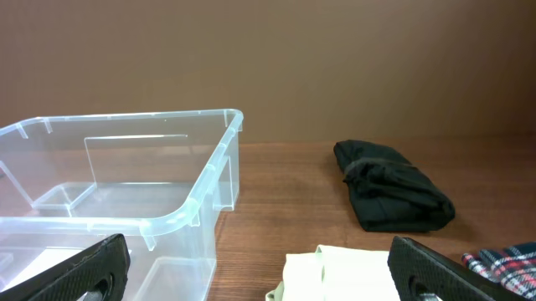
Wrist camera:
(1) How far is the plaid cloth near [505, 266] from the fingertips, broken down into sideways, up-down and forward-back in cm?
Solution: right 22.6 cm, down 13.5 cm, forward 11.6 cm
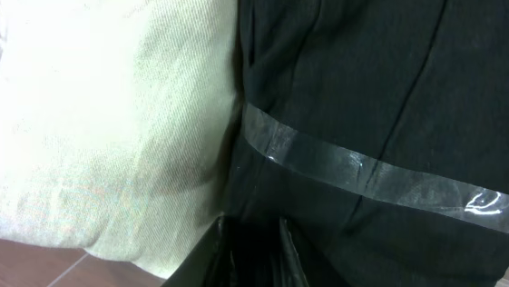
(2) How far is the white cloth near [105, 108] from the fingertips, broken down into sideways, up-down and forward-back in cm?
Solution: left 5.8 cm, up 3.1 cm, forward 2.9 cm
